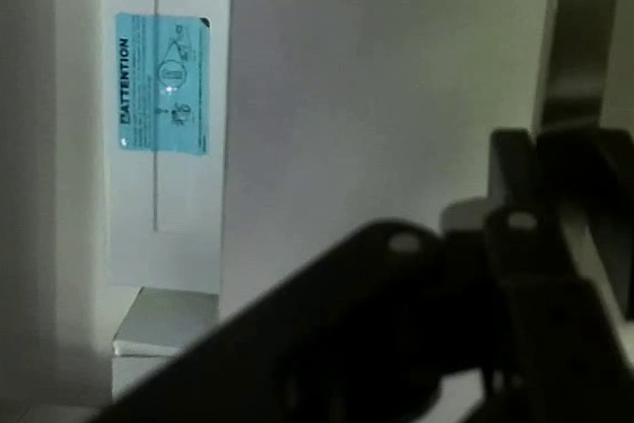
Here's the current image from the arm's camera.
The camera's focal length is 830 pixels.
Operator: Work out how far the blue label seen at 162,42 is from the camera's viewpoint.
(A) 54 centimetres
(B) 81 centimetres
Robot: A
Operator: Width across the blue label seen at 162,42, please.
(A) 4 centimetres
(B) 10 centimetres
(C) 6 centimetres
Robot: C
Operator: What length does the blue label seen at 162,42 have?
(A) 3 centimetres
(B) 2 centimetres
(C) 9 centimetres
(D) 5 centimetres
Robot: C
